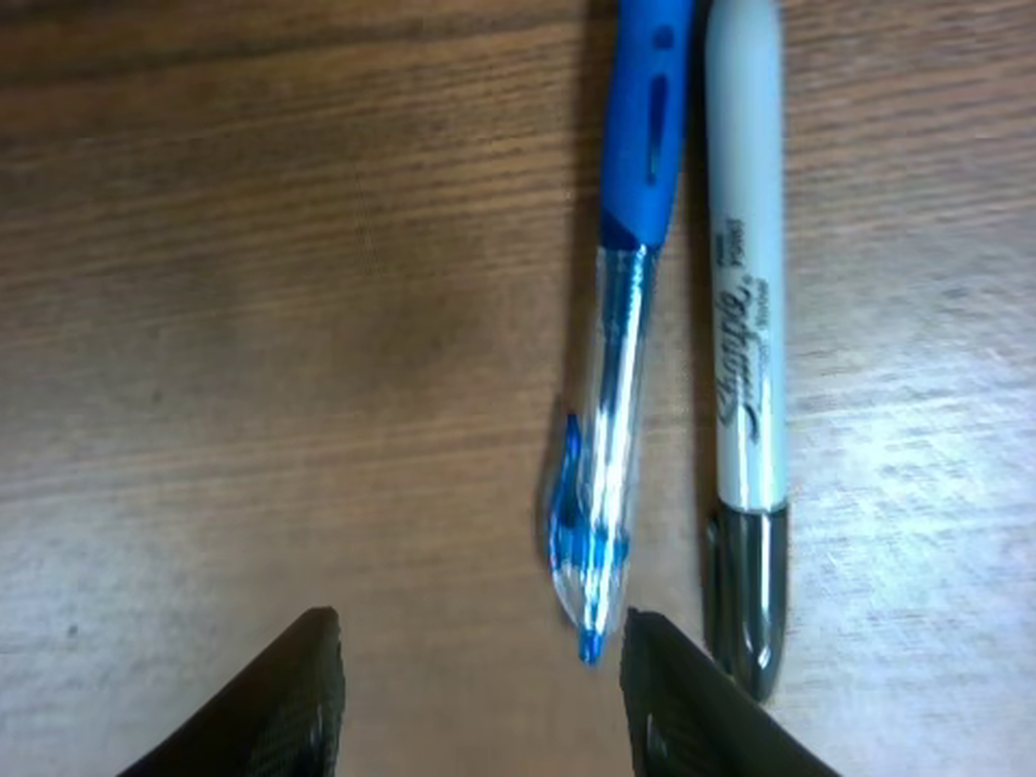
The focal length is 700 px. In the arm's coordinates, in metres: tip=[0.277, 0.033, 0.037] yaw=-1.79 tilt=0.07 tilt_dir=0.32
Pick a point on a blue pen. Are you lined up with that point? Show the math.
Blue pen: at (644, 139)
Spot straight below the gripper: (495, 472)
Offset right in the image ≈ 0.022 m
Offset up in the image ≈ 0.064 m
Image right, in the arm's axes = (cos(yaw), sin(yaw)) = (cos(-1.79), sin(-1.79)) = (-0.217, -0.976)
Image up, in the arm's axes = (-sin(yaw), cos(yaw)) = (0.976, -0.217)
Move = offset right * image right + offset up * image up = 0.022 * (-0.217, -0.976) + 0.064 * (0.976, -0.217) = (0.058, -0.035) m
Target = tip + move = (0.277, 0.033) + (0.058, -0.035) = (0.335, -0.002) m
Length of the move = sqrt(0.058^2 + (-0.035)^2) = 0.068 m
Lined up (within 0.02 m)? 0.068 >= 0.02, so no
